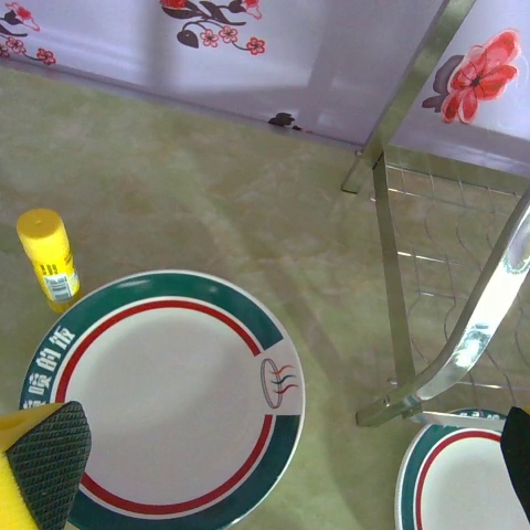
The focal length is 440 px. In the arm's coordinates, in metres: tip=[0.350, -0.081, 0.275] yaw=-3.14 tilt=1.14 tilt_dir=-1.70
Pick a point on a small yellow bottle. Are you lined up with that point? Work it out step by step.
Small yellow bottle: pixel (46, 256)
Spot straight below the gripper: (195, 509)
Error right in the picture ≈ -0.122 m
Error up in the picture ≈ 0.132 m
Picture right, in the arm's axes = (cos(yaw), sin(yaw)) = (cos(-3.14), sin(-3.14)) = (-1.000, -0.002)
Picture up, in the arm's axes = (-sin(yaw), cos(yaw)) = (0.002, -1.000)
Move = error right × picture right + error up × picture up = -0.122 × (-1.000, -0.002) + 0.132 × (0.002, -1.000) = (0.122, -0.132) m
Goal = tip + move = (0.350, -0.081) + (0.122, -0.132) = (0.472, -0.213) m
Distance to move = √(0.122² + (-0.132)²) = 0.180 m
Lined up (within 0.02 m)? 0.180 ≥ 0.02, so no
